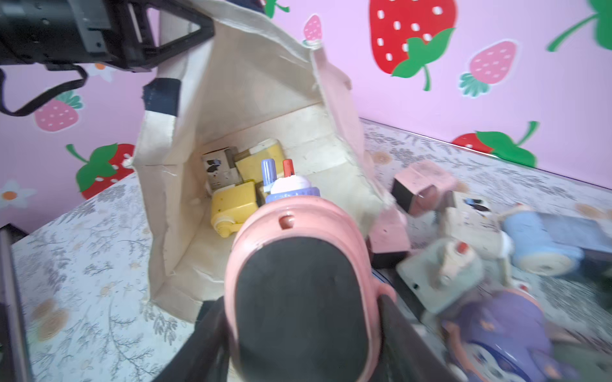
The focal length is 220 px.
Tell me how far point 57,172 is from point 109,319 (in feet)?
1.301

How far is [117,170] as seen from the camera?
0.572 meters

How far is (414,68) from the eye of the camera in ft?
1.584

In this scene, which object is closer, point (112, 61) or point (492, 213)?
point (112, 61)

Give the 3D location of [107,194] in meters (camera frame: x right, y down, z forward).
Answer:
(-0.460, 0.006, 0.495)

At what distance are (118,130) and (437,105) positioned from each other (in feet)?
2.556

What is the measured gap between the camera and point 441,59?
441 mm

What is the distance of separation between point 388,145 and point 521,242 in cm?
28.7

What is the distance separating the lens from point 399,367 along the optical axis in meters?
0.074

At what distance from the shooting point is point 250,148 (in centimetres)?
40.6

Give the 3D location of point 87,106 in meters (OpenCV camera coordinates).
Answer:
(-0.498, -0.180, 0.483)

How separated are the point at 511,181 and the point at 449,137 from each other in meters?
0.156

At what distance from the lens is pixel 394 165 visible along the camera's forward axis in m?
0.458

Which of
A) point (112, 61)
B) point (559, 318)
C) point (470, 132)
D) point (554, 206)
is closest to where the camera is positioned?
point (112, 61)

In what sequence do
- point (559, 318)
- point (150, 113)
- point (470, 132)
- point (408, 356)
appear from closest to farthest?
point (408, 356)
point (150, 113)
point (559, 318)
point (470, 132)

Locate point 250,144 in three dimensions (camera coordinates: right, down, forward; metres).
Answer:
(-0.111, -0.087, 0.431)

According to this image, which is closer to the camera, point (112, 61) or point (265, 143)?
point (112, 61)

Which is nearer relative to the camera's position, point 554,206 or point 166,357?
point 166,357

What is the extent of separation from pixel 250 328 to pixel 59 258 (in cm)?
53.7

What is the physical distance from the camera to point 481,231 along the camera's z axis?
289mm

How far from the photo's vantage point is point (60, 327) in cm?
30.9

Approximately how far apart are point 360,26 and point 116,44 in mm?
511

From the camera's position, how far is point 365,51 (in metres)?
0.536
